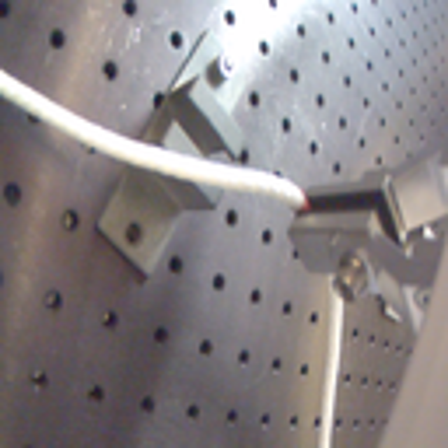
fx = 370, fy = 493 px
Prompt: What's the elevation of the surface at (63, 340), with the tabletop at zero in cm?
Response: approximately 0.0 cm

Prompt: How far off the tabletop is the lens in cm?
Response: approximately 14.5 cm

